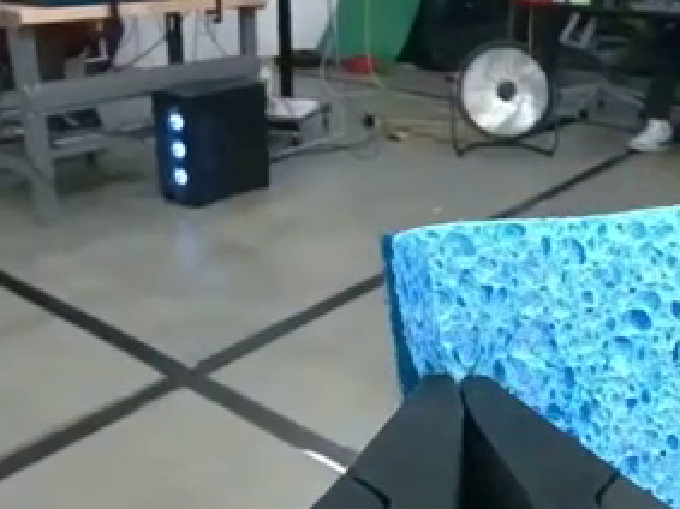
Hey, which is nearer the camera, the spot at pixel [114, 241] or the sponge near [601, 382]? the sponge near [601, 382]
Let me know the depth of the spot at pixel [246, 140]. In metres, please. roughly 3.581m
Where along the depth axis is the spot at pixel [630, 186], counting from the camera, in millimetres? roughly 3764mm
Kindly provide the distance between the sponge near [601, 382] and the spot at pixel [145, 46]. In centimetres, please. roughly 404.9cm
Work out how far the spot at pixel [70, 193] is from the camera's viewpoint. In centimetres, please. roughly 366.2cm
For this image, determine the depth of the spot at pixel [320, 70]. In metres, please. roughly 5.594m
